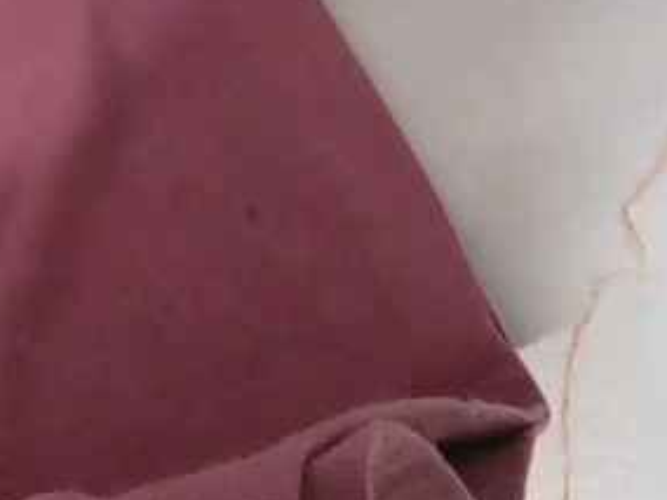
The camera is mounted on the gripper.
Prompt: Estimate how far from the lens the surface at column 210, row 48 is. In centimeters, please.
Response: 21.0 centimeters or so.

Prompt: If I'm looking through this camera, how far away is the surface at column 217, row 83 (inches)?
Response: I'd say 8.3 inches.

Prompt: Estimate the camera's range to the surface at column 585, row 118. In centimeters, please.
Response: Roughly 19.7 centimeters from the viewpoint.

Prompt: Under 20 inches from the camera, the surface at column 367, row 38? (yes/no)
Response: yes

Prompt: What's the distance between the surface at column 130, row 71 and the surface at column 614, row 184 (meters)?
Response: I get 0.107 meters.

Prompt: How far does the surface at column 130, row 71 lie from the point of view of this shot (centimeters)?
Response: Approximately 21.3 centimeters.

